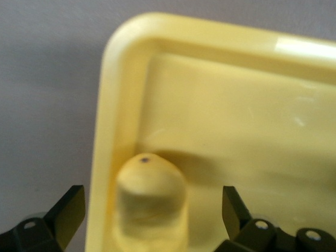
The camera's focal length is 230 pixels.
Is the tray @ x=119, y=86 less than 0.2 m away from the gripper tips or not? yes
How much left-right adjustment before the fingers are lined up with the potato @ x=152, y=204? left: 0.001 m
